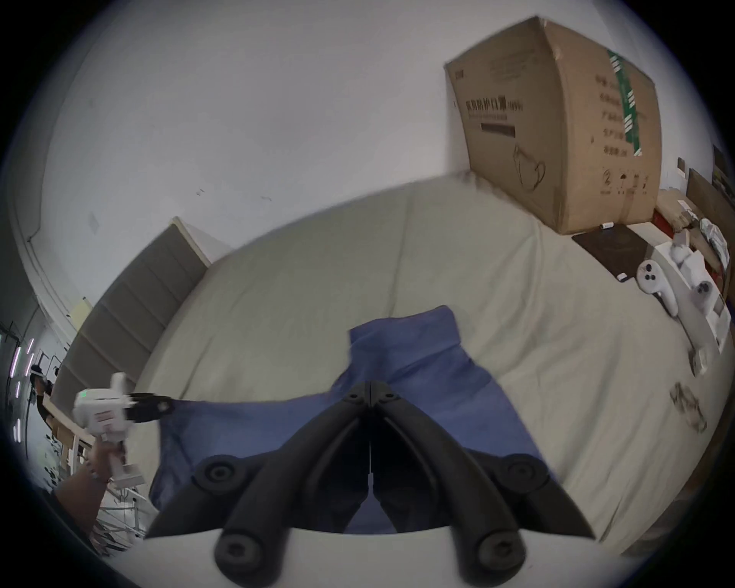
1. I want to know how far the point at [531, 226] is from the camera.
About 40.2 centimetres from the camera.
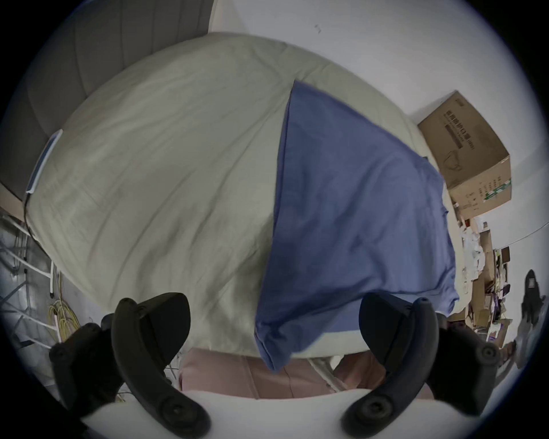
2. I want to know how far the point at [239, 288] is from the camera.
About 14.2 centimetres from the camera.
